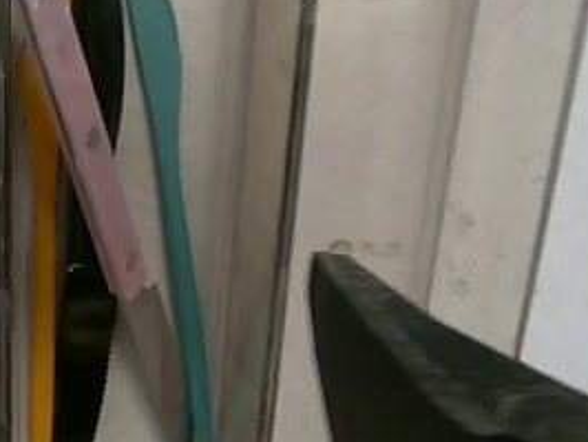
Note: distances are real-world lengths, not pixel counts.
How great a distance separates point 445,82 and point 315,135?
0.160ft

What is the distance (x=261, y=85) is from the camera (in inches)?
11.54

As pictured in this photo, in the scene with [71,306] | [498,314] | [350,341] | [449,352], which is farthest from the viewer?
[498,314]

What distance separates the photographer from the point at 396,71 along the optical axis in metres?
0.305

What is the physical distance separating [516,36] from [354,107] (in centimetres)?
6.1

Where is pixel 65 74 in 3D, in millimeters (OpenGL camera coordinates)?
(-59, 38, -216)

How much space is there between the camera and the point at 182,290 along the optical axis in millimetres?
308

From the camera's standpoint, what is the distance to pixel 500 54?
0.314 meters

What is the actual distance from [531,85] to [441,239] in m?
0.064

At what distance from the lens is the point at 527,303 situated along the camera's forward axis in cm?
35.3

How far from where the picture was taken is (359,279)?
13.4 cm

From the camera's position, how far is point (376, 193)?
0.320m

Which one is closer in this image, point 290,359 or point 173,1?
point 173,1

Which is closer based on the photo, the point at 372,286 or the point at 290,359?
the point at 372,286

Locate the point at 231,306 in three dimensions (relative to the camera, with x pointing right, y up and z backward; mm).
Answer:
(-24, -31, -321)

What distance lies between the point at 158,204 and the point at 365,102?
80mm

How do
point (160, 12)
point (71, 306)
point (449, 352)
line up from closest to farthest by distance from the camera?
point (449, 352) < point (160, 12) < point (71, 306)

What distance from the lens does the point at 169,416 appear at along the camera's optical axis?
330 mm

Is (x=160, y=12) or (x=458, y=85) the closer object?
(x=160, y=12)

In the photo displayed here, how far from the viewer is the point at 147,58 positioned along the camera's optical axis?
0.911 ft

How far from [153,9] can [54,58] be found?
0.068 metres

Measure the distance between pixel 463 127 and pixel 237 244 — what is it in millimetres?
90

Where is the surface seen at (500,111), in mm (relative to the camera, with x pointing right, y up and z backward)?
(72, 39, -322)
